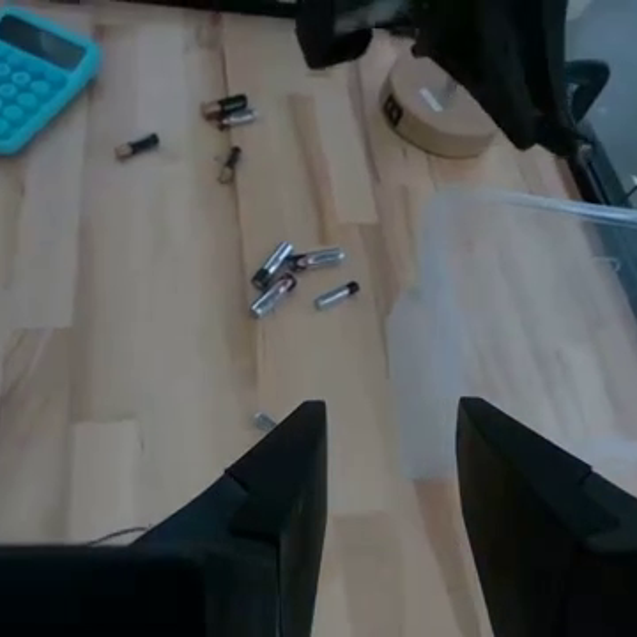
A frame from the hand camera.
1. Tell me if the black-and-copper Duracell battery at (285, 283) is further right than the fingers. Format: JSON
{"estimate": false}
2. Is the black-and-copper Duracell battery at (285, 283) beyond where the jaws end up after a 0.7 meters advance along their pointing direction? Format: JSON
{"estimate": false}
